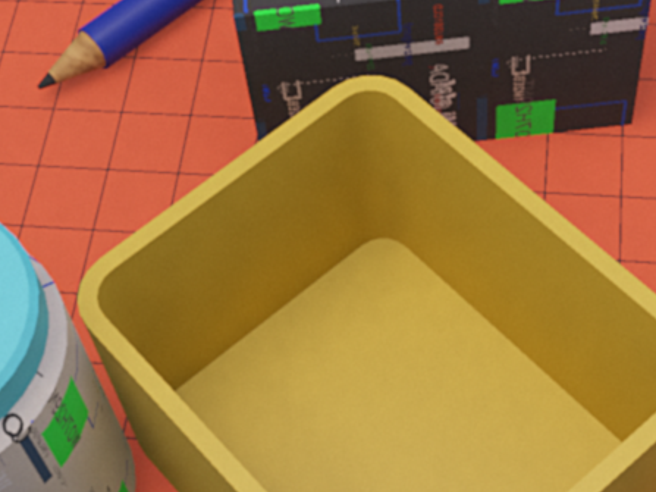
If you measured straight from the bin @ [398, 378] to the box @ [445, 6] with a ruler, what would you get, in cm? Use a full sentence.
The vector from the bin @ [398, 378] to the box @ [445, 6] has a length of 12.3 cm.
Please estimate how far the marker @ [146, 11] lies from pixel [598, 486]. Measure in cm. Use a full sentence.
The distance separating the marker @ [146, 11] and pixel [598, 486] is roughly 28.2 cm.
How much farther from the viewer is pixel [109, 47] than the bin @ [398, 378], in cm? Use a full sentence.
From the viewpoint, pixel [109, 47] is farther than the bin @ [398, 378] by approximately 7.4 cm.
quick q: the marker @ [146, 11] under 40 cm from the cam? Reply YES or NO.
NO
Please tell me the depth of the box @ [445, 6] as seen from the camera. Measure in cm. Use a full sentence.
The camera sees the box @ [445, 6] at a depth of 47.4 cm.
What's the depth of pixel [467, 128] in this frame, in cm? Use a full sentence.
Pixel [467, 128] lies at roughly 53.0 cm from the camera.
